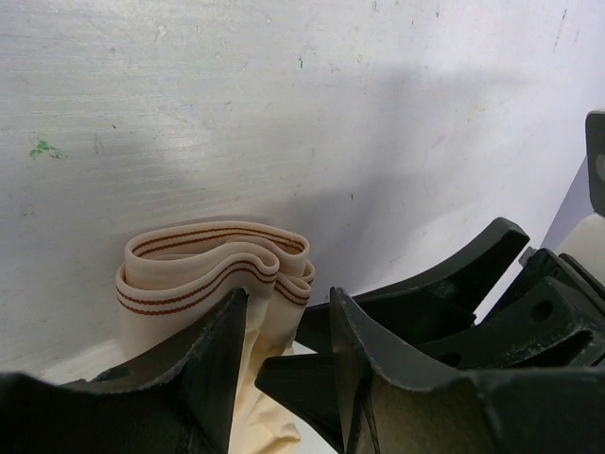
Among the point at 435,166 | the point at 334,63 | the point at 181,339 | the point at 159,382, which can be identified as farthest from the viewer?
the point at 435,166

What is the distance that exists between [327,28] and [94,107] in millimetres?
84

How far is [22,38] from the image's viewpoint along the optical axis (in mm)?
82

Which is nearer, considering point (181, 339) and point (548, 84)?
point (181, 339)

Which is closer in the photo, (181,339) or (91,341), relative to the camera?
(181,339)

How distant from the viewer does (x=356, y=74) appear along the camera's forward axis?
15.3 cm

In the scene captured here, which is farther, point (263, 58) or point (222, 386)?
point (263, 58)

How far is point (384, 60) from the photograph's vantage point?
0.523 feet

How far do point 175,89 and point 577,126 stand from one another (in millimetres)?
441

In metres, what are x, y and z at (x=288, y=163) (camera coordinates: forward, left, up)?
(0.151, 0.008, 0.027)

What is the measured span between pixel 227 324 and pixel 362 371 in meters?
0.048

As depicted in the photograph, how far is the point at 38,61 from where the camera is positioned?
0.086m

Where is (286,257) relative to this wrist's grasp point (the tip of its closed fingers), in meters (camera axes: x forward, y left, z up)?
(-0.004, 0.000, 0.014)

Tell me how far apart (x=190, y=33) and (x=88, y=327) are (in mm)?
102

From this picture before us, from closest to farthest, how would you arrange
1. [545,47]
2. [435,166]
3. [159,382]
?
1. [159,382]
2. [435,166]
3. [545,47]

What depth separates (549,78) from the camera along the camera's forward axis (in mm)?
285

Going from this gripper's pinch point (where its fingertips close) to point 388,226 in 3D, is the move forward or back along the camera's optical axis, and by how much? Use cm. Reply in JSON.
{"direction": "forward", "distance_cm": 8.0}

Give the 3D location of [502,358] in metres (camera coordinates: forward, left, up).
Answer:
(0.117, -0.062, -0.041)

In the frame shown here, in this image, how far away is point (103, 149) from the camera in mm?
104

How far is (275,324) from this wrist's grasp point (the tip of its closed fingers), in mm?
17

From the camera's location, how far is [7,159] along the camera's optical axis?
0.296 feet

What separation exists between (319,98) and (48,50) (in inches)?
3.54

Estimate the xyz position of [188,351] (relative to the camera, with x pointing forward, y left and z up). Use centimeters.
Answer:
(8.3, 2.7, -2.8)

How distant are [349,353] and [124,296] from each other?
0.072m

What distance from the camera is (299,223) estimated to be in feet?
0.566

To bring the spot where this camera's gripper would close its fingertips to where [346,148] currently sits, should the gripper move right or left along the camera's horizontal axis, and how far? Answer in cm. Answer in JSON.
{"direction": "right", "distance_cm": 2.6}

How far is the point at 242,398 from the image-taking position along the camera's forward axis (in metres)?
0.166
